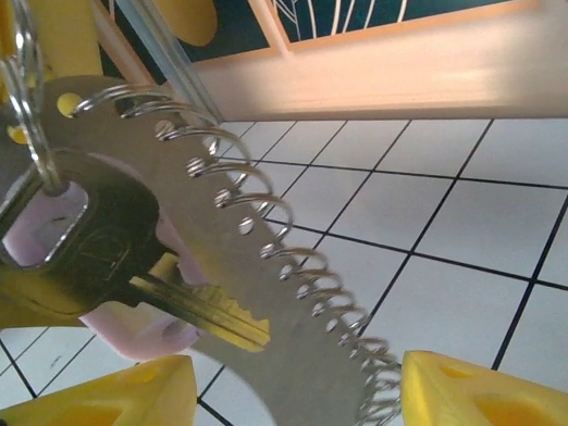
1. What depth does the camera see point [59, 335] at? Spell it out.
fifty-three centimetres
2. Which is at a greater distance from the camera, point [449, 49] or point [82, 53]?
point [449, 49]
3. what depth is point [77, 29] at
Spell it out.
eight centimetres
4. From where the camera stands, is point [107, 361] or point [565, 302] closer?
point [565, 302]
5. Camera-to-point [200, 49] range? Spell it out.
seventy-four centimetres
